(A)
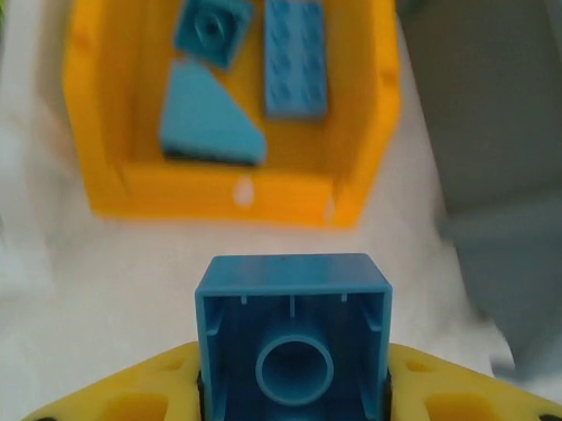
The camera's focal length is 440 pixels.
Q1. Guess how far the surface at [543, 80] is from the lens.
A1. 6.3 inches

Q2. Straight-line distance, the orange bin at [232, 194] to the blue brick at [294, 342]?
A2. 4.4 inches

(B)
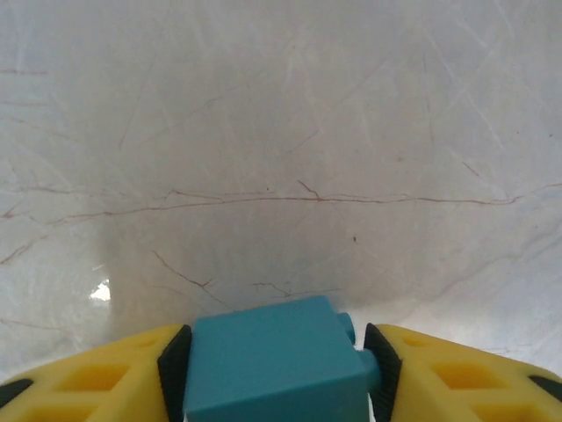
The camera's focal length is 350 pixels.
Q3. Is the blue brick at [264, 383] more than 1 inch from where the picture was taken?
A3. Yes

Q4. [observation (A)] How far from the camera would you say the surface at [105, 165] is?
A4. 6.7 inches

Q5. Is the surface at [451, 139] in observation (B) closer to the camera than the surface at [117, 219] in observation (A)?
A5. Yes

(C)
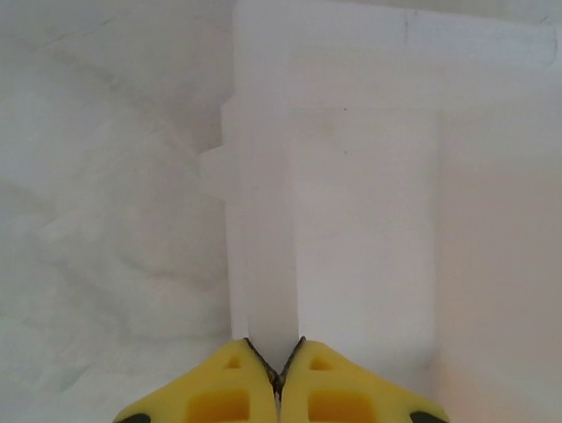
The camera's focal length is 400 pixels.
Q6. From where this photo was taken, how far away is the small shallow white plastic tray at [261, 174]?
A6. 3.2 inches

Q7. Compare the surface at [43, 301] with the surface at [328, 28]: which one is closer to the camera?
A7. The surface at [328, 28]

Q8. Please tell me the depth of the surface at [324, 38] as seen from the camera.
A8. 3.3 inches

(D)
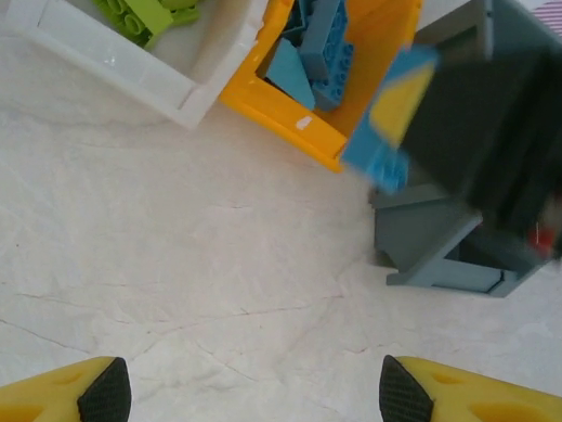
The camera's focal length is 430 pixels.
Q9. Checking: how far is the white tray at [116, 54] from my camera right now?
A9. 9.5 inches

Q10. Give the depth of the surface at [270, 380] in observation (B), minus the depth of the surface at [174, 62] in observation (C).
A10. -3.1 inches

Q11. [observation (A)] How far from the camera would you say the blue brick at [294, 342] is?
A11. 3.4 inches

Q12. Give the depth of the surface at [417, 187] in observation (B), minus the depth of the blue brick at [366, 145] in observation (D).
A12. -4.8 inches

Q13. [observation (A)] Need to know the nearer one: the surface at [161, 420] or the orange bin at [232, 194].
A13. The surface at [161, 420]

